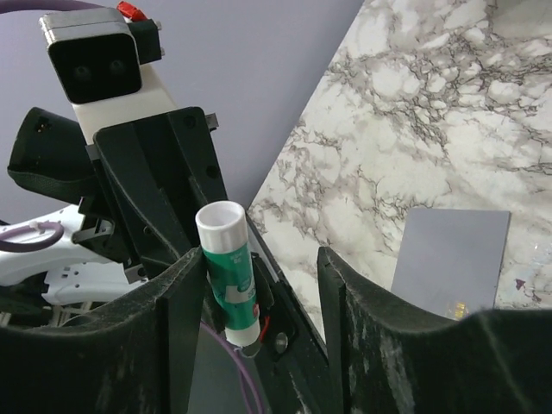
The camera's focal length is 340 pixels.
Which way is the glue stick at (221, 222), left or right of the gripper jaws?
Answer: To grasp the glue stick at (221, 222), the jaws have to slide left.
